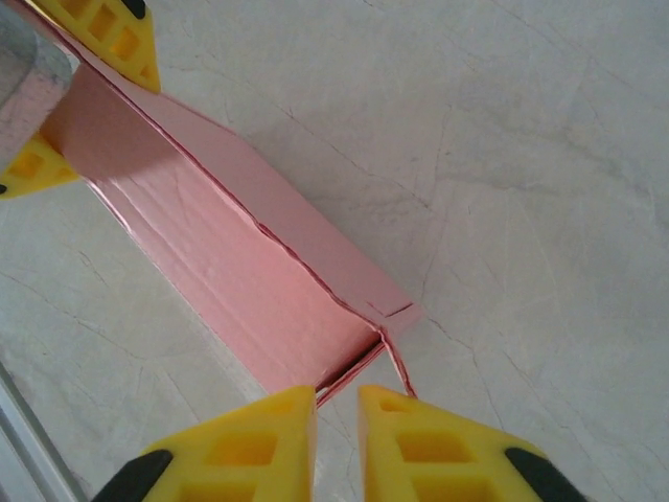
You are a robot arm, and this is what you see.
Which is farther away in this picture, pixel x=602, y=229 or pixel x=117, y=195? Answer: Pixel x=602, y=229 is the farther one.
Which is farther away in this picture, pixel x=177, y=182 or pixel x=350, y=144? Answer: Pixel x=350, y=144 is the farther one.
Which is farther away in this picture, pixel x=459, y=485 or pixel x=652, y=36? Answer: Pixel x=652, y=36 is the farther one.
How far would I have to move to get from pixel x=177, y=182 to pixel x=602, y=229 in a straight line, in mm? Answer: It's about 211 millimeters.
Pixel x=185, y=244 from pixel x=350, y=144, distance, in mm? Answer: Around 134 millimeters, point to point.
